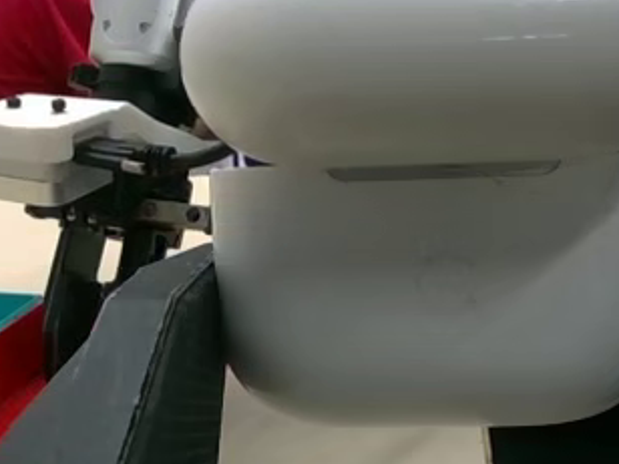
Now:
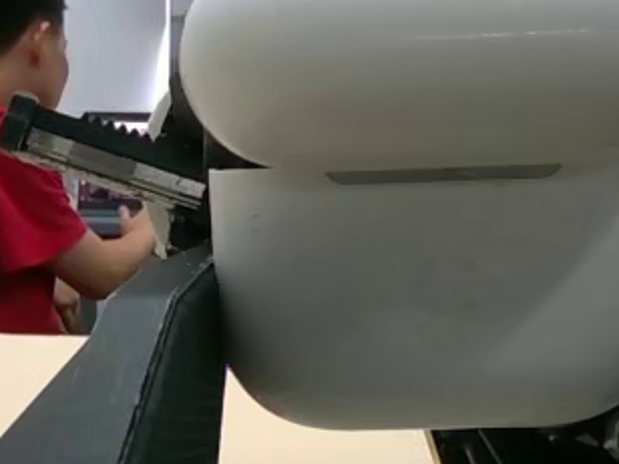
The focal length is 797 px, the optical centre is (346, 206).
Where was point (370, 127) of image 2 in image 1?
moved
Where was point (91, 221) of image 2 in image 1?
hidden
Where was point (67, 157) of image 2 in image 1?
moved
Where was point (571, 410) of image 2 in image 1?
on the gripper
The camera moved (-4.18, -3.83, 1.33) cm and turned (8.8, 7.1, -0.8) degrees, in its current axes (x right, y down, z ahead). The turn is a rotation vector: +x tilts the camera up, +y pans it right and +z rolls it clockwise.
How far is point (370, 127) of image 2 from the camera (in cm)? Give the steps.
Same point in image 1: it moved, so can't triangulate
Estimated depth ≈ 7.8 cm
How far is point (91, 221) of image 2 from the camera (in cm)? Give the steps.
Same point in image 1: hidden, so can't triangulate
Estimated depth ≈ 114.7 cm
